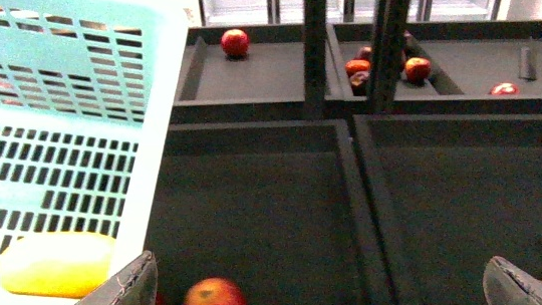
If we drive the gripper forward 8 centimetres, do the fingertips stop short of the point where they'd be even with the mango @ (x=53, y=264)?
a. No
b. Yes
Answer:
b
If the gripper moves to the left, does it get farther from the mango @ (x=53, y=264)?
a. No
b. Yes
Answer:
a
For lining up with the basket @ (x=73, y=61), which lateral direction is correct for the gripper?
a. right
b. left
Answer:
b
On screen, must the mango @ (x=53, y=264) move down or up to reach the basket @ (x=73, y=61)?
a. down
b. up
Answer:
b
